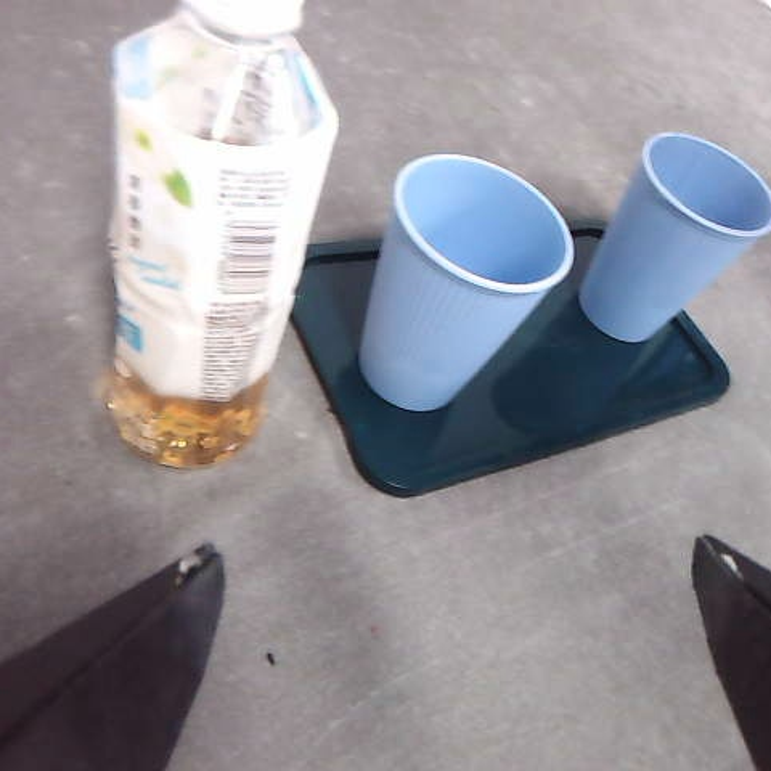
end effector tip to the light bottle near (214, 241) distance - 14.3 cm.
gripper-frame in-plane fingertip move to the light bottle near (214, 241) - 7.5 cm left; 3.5 cm up.
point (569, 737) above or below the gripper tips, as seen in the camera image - Below.
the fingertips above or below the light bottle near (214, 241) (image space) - Below.
